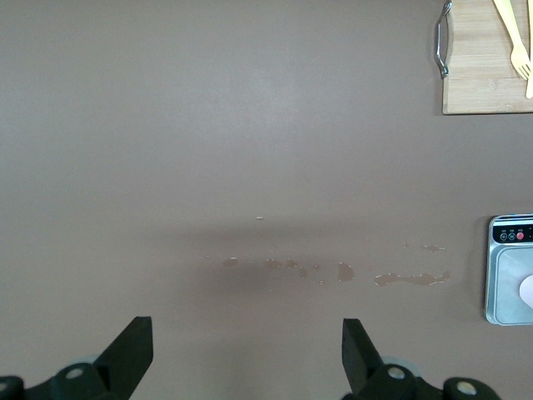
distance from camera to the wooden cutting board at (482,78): 21.0 inches
